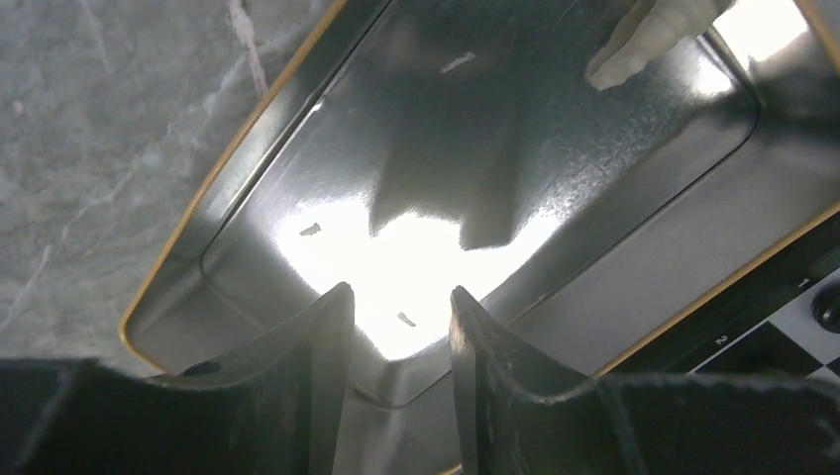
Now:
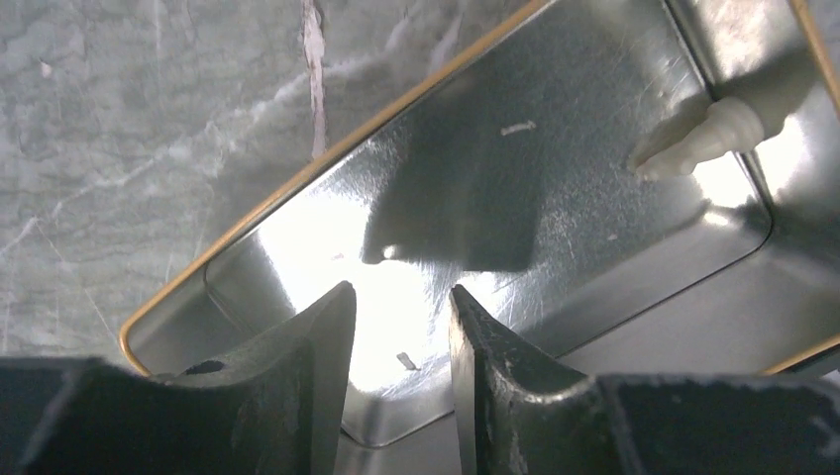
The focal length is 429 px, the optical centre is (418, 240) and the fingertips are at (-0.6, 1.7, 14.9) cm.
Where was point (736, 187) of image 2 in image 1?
[708, 73]
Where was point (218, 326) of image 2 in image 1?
[224, 312]
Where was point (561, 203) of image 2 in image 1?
[522, 133]
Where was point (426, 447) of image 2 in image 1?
[446, 397]
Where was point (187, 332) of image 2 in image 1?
[190, 322]
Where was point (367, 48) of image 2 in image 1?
[292, 18]
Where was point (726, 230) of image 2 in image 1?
[707, 123]
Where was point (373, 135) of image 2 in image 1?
[319, 99]
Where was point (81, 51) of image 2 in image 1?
[42, 82]
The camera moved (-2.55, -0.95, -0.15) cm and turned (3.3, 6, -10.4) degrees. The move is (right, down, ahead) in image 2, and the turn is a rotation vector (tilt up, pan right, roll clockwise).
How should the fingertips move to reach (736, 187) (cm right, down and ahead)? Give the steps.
Same point in image 1: (708, 73)
Lens distortion: small
Without the rotation = (708, 73) rotated by (-3.3, -6, 10.4) degrees = (663, 157)
Disparity in x = 663 − 736 = -73 px
Pixels from centre = 663 − 418 = 245 px
Depth = (focal length × move right − pixels from centre × move ahead) / disparity = (429 × (-2.55) − 245 × (-0.15)) / (-73) = (-1093.95 − (-36.75)) / (-73) = -1057.2 / (-73) = 14.5 cm
Right of the camera = (x − centre x) × depth / focal length = (736 − 418) × 14.5 / 429 = 10.7 cm
Down from the camera = (y − centre y) × depth / focal length = (187 − 240) × 14.5 / 429 = -1.8 cm
From the fingertips = (right, down, depth) − fingertips = (10.7, -1.8, 14.5) − (-0.6, 1.7, 14.9) = (11.3, -3.5, -0.4) cm
Between the fingers? no
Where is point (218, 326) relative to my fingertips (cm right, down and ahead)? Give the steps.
Same point in image 1: (224, 312)
Lens distortion: small
Without the rotation = (224, 312) rotated by (-3.3, -6, 10.4) degrees = (152, 299)
Disparity in x = 152 − 218 = -66 px
Pixels from centre = 152 − 418 = -266 px
Depth = (focal length × move right − pixels from centre × move ahead) / disparity = (429 × (-2.55) − (-266) × (-0.15)) / (-66) = (-1093.95 − 39.9) / (-66) = -1133.85 / (-66) = 17.2 cm
Right of the camera = (x − centre x) × depth / focal length = (218 − 418) × 17.2 / 429 = -8.0 cm
Down from the camera = (y − centre y) × depth / focal length = (326 − 240) × 17.2 / 429 = 3.4 cm
From the fingertips = (right, down, depth) − fingertips = (-8.0, 3.4, 17.2) − (-0.6, 1.7, 14.9) = (-7.4, 1.7, 2.3) cm
Between the fingers? no
